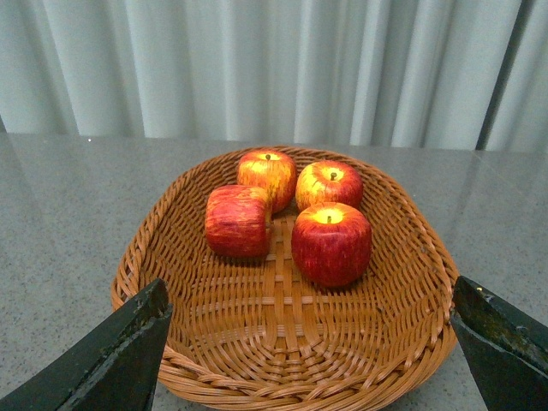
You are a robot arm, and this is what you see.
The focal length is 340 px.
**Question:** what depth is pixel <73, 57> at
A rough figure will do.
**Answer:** around 61 cm

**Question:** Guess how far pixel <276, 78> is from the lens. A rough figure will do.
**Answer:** around 65 cm

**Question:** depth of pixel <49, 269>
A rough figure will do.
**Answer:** around 33 cm

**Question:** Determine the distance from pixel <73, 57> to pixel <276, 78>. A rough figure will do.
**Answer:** around 37 cm

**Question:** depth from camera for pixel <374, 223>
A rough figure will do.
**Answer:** around 35 cm

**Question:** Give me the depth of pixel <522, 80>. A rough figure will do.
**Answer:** around 58 cm

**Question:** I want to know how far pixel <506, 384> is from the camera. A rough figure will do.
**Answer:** around 8 cm

